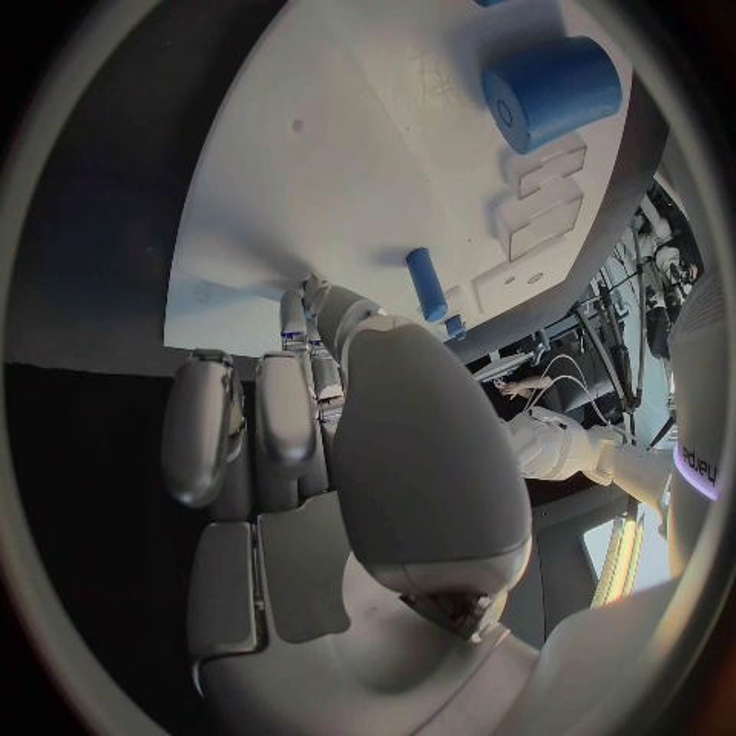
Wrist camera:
Say the depth of the small blue peg at [428, 282].
Answer: 12.0cm.
distance camera the point at [250, 178]
Answer: 6.8cm.
depth of the point at [431, 282]
Answer: 12.0cm.
In three-dimensional space, how far apart are the point at [434, 157] and the small blue peg at [428, 282]?
Answer: 5.9cm.
I need to know which is nearer the camera, the point at [434, 157] or the point at [522, 275].
Answer: The point at [434, 157].
Can you estimate how far the point at [250, 178] is from the point at [522, 275]?
Answer: 26.6cm.
